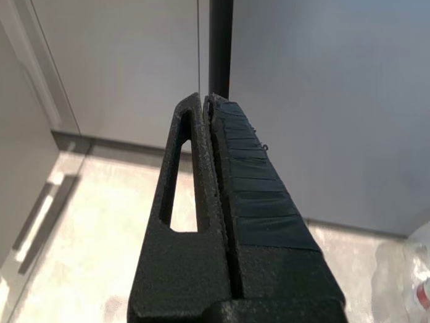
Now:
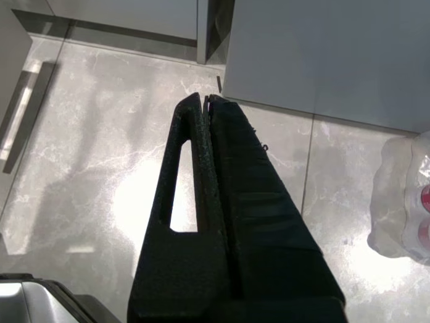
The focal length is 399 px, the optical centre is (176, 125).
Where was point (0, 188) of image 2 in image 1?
[13, 289]
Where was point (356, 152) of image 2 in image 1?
[352, 256]
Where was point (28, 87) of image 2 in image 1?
[50, 195]
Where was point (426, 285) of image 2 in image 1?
out of view
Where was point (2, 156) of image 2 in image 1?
[19, 258]
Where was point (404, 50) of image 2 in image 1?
[368, 149]
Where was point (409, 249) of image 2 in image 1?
out of view
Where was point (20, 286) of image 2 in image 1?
out of view
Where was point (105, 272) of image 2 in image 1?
out of view
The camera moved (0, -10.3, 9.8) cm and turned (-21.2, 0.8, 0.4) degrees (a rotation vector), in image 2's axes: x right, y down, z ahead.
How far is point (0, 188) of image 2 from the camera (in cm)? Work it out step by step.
In image 1: (13, 289)
Lens distortion: small
With the camera's turn undone = (13, 289) rotated by (21.2, -0.8, -0.4) degrees = (20, 134)
Disparity in y = 134 - 188 = -54 px
Pixels from centre = 134 - 125 = 9 px
Depth = (focal length * move down - pixels from centre * move ahead) / disparity = (399 * (-10.3) - 9 * 9.8) / (-54) = (-4109.7 - 88.2) / (-54) = -4197.9 / (-54) = 77.7 cm
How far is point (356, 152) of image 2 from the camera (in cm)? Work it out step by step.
In image 1: (352, 256)
Lens distortion: small
With the camera's turn undone = (352, 256) rotated by (21.2, -0.8, -0.4) degrees = (337, 102)
Disparity in y = 102 - 152 = -50 px
Pixels from centre = 102 - 125 = -23 px
Depth = (focal length * move down - pixels from centre * move ahead) / disparity = (399 * (-10.3) - (-23) * 9.8) / (-50) = (-4109.7 - (-225.4)) / (-50) = -3884.3 / (-50) = 77.7 cm
